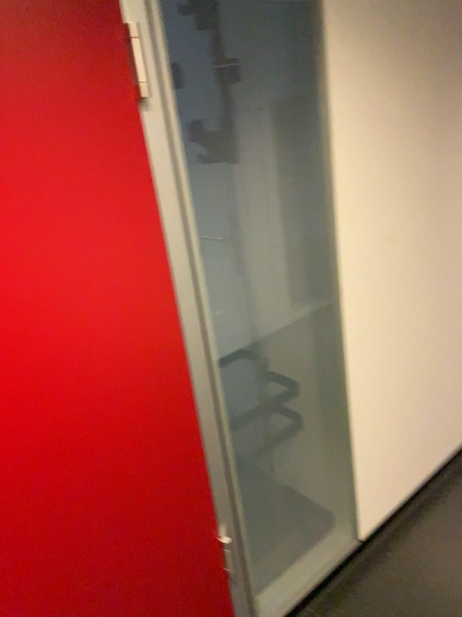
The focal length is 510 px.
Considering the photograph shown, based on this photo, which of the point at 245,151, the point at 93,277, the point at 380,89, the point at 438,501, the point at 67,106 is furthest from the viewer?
the point at 438,501

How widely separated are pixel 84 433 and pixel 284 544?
814 millimetres

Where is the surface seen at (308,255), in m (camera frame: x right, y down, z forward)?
(0.22, -0.13, 1.46)

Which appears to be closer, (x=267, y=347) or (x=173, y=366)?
(x=173, y=366)

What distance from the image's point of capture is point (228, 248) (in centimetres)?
188

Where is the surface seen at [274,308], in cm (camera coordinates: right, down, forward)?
(15, 2, 170)

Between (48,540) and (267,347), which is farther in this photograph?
(267,347)

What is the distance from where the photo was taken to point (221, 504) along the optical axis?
1281 mm

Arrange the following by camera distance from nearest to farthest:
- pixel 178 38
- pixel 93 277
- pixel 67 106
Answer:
pixel 67 106, pixel 93 277, pixel 178 38

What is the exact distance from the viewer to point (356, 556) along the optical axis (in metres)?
1.73

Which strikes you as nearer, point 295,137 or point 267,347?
point 295,137

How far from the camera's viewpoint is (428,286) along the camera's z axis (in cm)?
178

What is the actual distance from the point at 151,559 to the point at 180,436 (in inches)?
11.5

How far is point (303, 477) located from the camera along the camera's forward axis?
1.54 meters

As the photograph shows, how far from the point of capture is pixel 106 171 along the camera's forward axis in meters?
0.91

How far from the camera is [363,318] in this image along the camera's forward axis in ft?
5.10

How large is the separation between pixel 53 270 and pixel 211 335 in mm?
1052

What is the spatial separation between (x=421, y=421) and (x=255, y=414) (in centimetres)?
92

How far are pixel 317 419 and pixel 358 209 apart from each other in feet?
2.12

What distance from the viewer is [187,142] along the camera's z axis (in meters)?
1.72

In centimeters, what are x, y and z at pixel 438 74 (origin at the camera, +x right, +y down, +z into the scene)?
(65, -71, 160)

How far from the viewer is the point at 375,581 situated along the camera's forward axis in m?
1.63

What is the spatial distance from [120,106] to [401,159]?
0.95m
